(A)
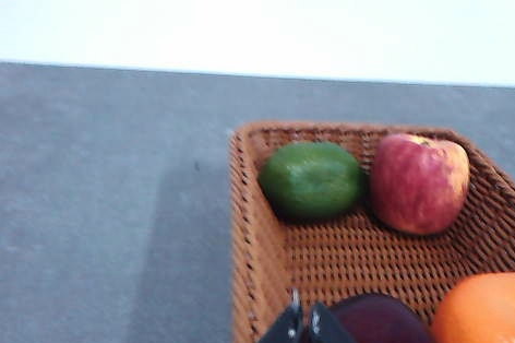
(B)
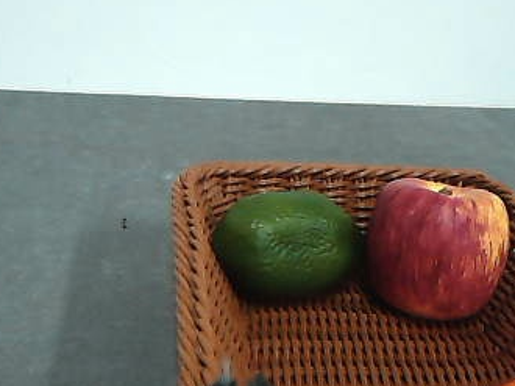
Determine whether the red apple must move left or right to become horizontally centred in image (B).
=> left
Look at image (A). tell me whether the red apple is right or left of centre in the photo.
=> right
